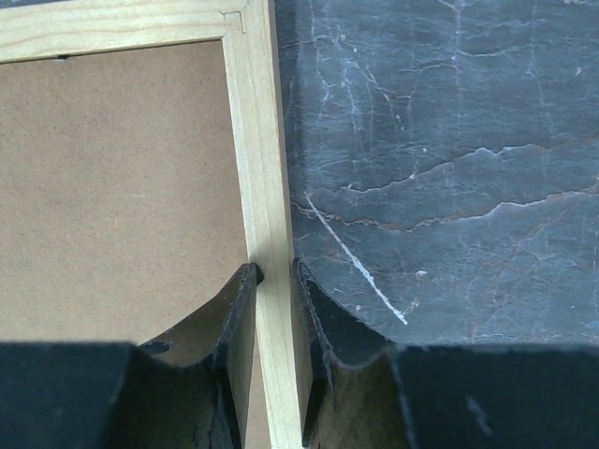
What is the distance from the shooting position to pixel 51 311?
175mm

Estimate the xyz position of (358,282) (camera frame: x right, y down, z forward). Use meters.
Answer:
(0.024, 0.023, 0.165)

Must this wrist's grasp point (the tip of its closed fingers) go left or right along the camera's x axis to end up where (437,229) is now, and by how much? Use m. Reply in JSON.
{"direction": "right", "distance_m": 0.062}

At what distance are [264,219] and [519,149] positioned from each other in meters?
0.093

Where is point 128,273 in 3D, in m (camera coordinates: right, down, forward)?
(-0.072, 0.021, 0.166)

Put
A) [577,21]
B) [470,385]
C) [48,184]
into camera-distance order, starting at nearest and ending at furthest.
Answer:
[470,385] < [577,21] < [48,184]

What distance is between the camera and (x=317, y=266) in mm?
164

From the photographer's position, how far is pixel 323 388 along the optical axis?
56 millimetres

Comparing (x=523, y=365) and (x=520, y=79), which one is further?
(x=520, y=79)

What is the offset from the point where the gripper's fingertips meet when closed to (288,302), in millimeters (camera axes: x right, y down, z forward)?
(6, 15, 16)

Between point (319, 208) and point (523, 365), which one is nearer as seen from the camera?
point (523, 365)

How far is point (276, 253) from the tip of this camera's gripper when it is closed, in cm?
1.1

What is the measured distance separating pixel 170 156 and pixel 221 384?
0.349 feet

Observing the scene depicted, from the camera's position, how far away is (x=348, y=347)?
0.244 feet

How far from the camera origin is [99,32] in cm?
13.0

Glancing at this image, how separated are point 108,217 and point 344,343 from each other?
121 mm

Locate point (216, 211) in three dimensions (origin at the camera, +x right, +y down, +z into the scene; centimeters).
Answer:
(-3.2, -0.5, 15.6)

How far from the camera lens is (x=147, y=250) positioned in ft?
0.530

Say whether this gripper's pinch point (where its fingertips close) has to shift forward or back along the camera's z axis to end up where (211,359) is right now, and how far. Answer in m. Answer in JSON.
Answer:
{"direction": "back", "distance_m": 0.087}

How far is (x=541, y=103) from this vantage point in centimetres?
13.8

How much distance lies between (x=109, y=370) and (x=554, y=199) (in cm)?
15.9

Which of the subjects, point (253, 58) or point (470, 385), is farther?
point (253, 58)

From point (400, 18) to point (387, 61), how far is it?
1.3 centimetres

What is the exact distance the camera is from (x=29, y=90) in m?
0.143

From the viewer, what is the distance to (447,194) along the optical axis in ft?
0.493

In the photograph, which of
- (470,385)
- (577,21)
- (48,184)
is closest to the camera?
(470,385)

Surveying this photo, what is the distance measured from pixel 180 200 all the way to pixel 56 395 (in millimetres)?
130
